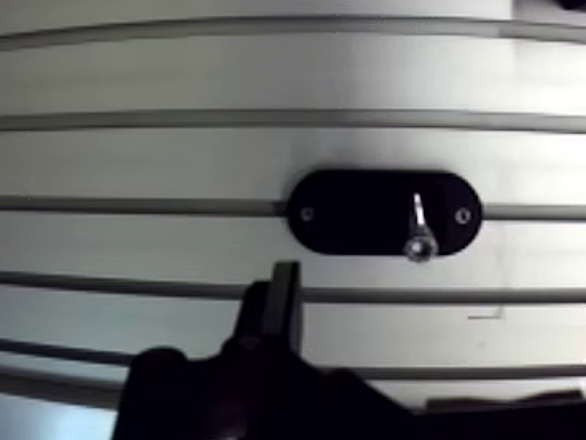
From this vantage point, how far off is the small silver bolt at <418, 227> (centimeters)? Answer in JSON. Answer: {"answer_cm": 28.5}
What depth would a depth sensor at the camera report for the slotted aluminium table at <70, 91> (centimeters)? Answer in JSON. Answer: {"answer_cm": 33.6}
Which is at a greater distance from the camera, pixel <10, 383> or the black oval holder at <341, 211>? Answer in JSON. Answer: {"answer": "pixel <10, 383>"}
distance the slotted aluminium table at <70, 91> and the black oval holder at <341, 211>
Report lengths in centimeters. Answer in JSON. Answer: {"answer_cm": 17.2}
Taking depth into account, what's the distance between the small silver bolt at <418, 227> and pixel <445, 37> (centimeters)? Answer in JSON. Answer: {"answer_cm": 10.3}
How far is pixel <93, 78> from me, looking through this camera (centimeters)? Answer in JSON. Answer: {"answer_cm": 33.2}
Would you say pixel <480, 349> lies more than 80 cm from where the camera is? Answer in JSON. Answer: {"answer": false}
